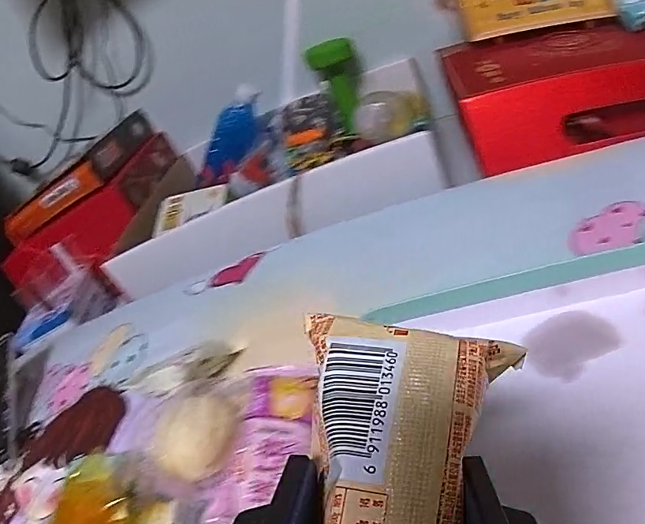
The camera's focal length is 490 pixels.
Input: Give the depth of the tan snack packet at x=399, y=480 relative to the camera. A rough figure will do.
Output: 4 inches
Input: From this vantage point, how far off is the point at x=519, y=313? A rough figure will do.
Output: 10 inches
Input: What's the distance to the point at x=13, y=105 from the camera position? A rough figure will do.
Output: 30 inches
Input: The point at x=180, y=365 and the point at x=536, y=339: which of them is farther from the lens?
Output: The point at x=180, y=365
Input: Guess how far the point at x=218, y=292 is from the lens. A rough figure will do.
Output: 18 inches
